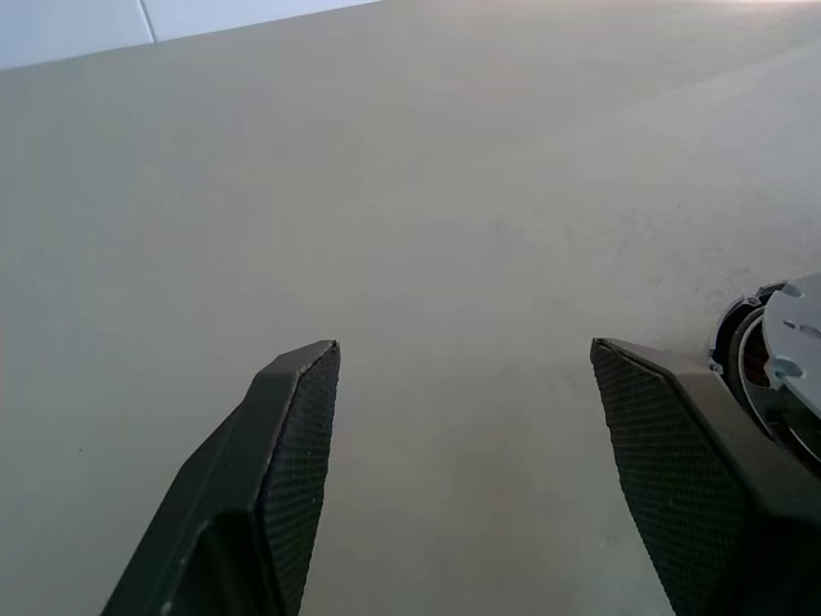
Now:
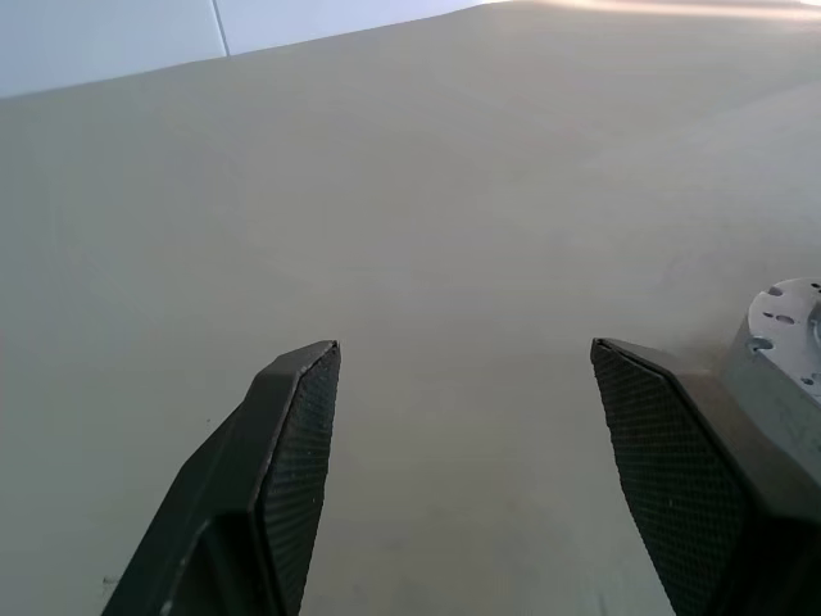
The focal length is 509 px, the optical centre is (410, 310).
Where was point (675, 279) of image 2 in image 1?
[658, 284]
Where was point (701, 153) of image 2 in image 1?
[676, 140]
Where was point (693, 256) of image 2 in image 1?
[676, 257]
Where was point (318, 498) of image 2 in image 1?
on the gripper
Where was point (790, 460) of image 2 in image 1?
on the gripper
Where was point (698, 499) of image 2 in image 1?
on the gripper
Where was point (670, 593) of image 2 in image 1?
on the gripper
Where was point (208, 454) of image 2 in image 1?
on the gripper
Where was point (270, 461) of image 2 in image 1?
on the gripper
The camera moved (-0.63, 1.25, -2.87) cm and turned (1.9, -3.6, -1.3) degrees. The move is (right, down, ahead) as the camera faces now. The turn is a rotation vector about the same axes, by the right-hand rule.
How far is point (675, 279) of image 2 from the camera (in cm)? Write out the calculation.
Match in image 1: (658, 284)
Lens distortion: small
With the camera's turn undone = (658, 284) rotated by (-1.9, 3.6, 1.3) degrees = (699, 306)
Shift in y = 306 − 279 = 27 px
Pixels from centre = 306 − 310 = -4 px
Depth = (focal length × move down − pixels from centre × move ahead) / shift = (509 × 1.25 − (-4) × (-2.87)) / 27 = (636.25 − 11.48) / 27 = 624.77 / 27 = 23.1 cm
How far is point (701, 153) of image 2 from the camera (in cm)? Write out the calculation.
Match in image 1: (676, 140)
Lens distortion: small
With the camera's turn undone = (676, 140) rotated by (-1.9, 3.6, 1.3) degrees = (719, 159)
Shift in x = 719 − 701 = 18 px
Pixels from centre = 719 − 410 = 309 px
Depth = (focal length × move right − pixels from centre × move ahead) / shift = (509 × (-0.63) − 309 × (-2.87)) / 18 = (-320.67 − (-886.83)) / 18 = 566.16 / 18 = 31.5 cm
